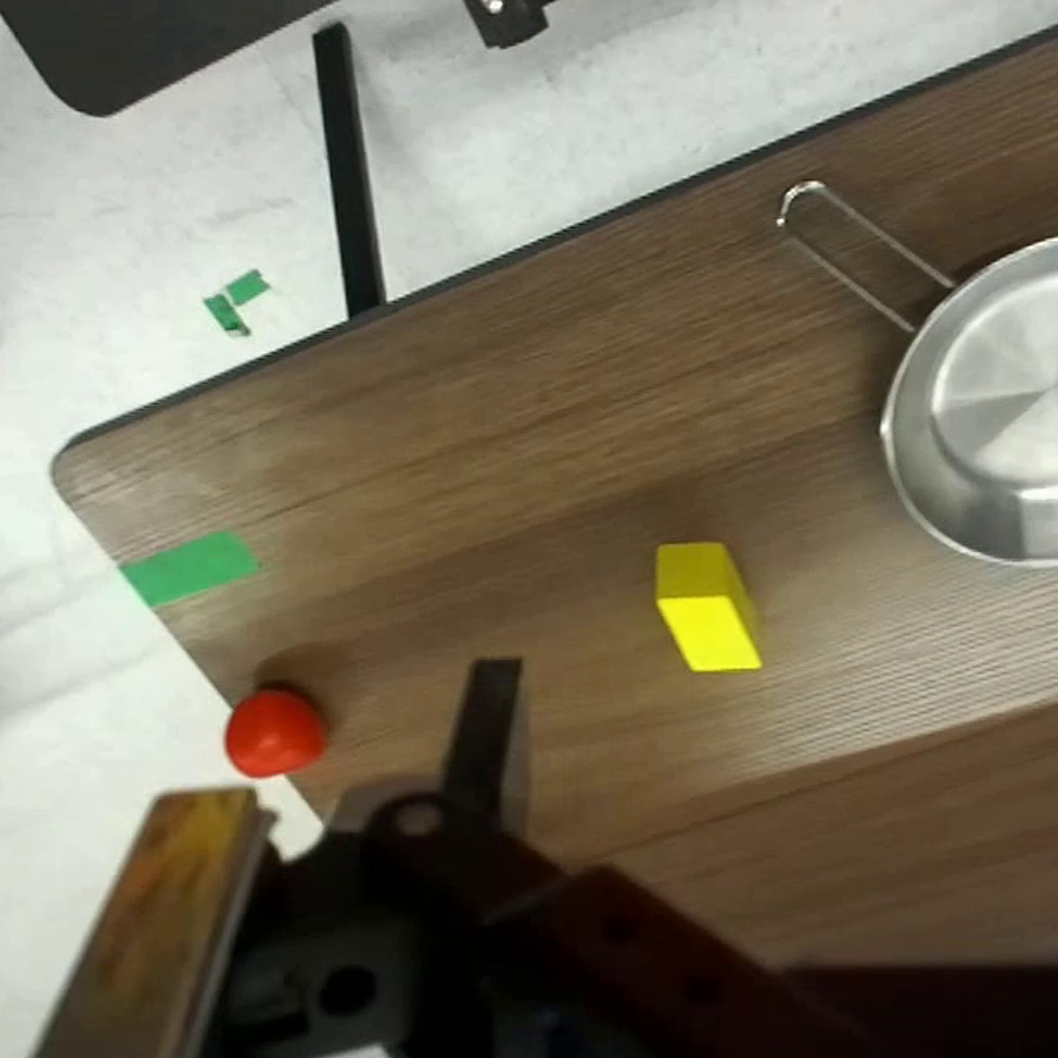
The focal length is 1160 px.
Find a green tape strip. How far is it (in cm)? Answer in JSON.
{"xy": [213, 560], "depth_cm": 50.5}
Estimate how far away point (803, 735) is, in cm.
54.4
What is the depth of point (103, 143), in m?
1.088
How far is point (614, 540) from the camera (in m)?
0.492
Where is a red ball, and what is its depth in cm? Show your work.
Position in the image: (276, 724)
Edge pixels: (225, 743), (319, 720)
Span in pixels = √((319 - 225)² + (743 - 720)²) = 97 px
Physical span ≈ 4.2 cm
Depth = focal length · physical span / span in pixels = 1160 · 4.2 / 97 = 50.2 cm
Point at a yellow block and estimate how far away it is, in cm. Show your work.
Position in the image: (698, 592)
Edge pixels: (698, 542), (713, 670)
Span in pixels = √((713 - 698)² + (670 - 542)²) = 129 px
Physical span ≈ 5.3 cm
Depth = focal length · physical span / span in pixels = 1160 · 5.3 / 129 = 47.7 cm
